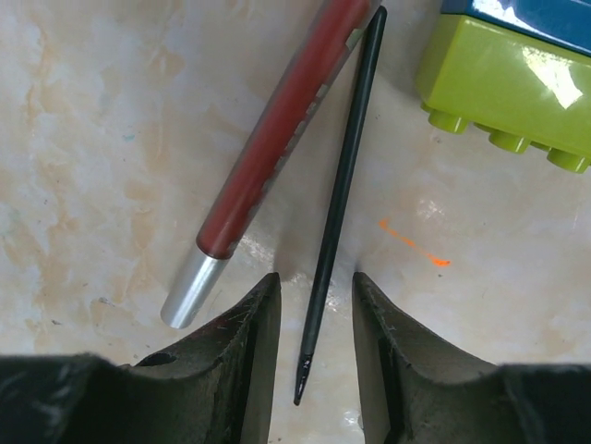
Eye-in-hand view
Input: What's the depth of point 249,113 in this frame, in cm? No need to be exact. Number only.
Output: 13
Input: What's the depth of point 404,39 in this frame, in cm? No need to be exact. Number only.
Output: 11
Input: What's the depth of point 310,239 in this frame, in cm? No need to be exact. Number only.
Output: 14
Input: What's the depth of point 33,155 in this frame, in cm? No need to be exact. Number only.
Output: 14
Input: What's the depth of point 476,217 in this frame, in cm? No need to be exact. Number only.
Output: 13
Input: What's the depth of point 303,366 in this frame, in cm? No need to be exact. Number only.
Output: 17
